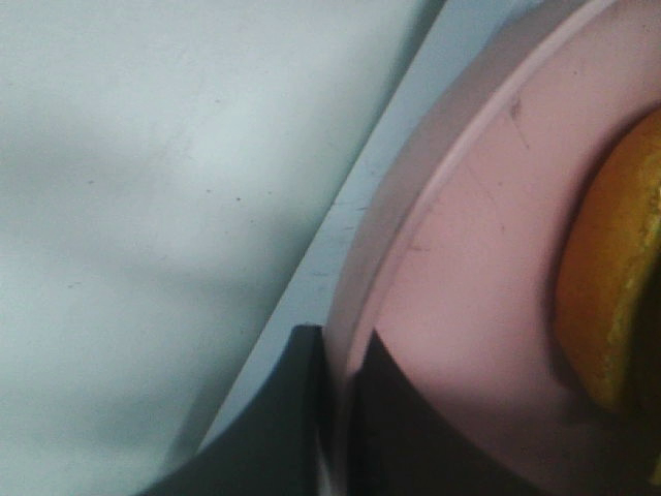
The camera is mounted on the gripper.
I'd like the distance from the camera to point column 85, row 110. Reply in plain English. Answer: Depth: 15.4 cm.
How far away does point column 547, row 386 sit from the point where this was shot? Reply in plain English. Answer: About 13.4 cm.
Estimate the camera's range to point column 497, row 222. Reply in plain English. Answer: Approximately 11.3 cm.
What is the distance between the camera and point column 149, row 88? Reply in plain English. Answer: Approximately 16.1 cm.
